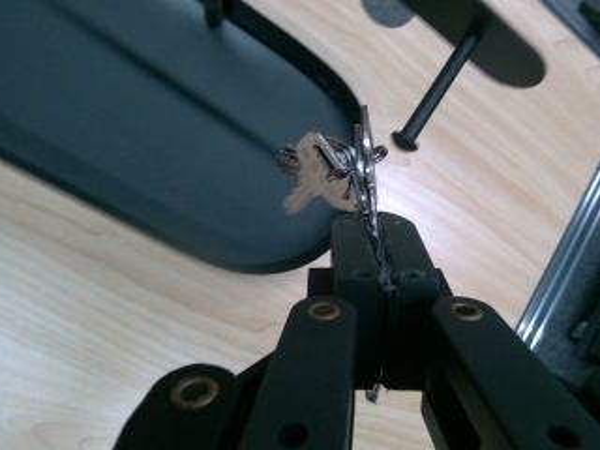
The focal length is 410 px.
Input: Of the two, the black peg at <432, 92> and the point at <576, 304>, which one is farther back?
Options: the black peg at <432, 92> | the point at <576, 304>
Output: the point at <576, 304>
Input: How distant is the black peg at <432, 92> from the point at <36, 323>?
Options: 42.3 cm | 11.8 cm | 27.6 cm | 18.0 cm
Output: 27.6 cm
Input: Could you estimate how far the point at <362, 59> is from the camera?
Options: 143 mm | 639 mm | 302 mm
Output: 302 mm
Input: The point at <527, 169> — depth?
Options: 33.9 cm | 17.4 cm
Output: 33.9 cm
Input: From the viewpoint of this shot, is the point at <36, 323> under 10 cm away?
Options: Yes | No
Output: No
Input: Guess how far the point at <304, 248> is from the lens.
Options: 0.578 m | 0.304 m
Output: 0.304 m
